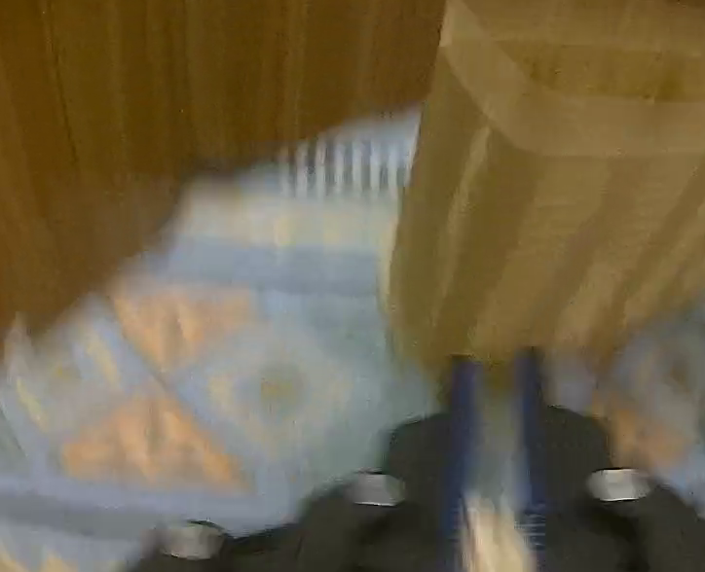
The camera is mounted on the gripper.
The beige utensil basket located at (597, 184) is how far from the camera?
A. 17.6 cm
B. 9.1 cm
A.
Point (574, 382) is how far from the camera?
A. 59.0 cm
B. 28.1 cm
B.
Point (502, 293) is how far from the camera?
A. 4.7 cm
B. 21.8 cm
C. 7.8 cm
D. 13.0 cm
B.
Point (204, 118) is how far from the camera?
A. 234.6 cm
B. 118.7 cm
B.
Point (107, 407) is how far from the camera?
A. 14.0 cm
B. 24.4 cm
B.
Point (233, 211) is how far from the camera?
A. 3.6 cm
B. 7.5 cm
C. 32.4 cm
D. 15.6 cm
C.
